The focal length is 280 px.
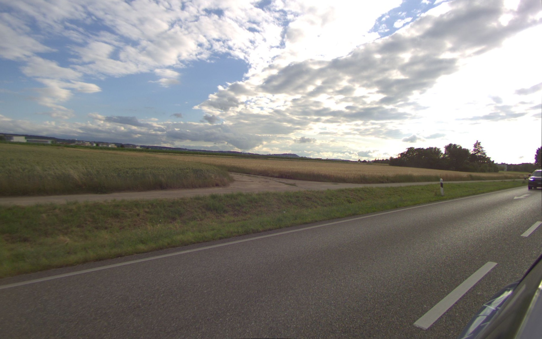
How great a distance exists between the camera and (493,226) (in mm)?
7472

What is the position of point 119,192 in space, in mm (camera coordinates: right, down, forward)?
(-6246, 1069, 11833)

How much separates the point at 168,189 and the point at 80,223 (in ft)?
19.3

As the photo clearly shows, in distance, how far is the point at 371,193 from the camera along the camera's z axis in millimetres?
16907

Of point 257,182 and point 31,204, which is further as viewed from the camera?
point 257,182

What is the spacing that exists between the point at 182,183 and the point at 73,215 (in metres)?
6.66

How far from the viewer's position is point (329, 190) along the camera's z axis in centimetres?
1552

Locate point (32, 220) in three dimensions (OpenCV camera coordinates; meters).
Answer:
(-5.85, 1.30, 6.99)

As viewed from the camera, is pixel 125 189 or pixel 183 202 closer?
pixel 183 202

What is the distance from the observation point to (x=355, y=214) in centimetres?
926

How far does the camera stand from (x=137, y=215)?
8.47 metres

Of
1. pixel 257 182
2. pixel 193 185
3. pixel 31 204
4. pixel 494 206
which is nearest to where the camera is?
pixel 31 204

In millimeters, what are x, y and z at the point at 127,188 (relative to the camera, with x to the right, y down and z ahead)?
(-6140, 942, 12288)

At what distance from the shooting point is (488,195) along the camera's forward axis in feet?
52.7

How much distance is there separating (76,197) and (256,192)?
24.8 ft

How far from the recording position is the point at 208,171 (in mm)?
18887

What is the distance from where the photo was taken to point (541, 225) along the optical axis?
24.8 feet

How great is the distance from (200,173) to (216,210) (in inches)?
321

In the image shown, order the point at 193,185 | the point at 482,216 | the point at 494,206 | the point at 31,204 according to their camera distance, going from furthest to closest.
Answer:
the point at 193,185 → the point at 494,206 → the point at 482,216 → the point at 31,204

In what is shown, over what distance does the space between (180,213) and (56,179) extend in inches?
225

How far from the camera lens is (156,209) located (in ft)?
29.6

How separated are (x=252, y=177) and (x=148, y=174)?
10.6m

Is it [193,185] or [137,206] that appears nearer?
[137,206]
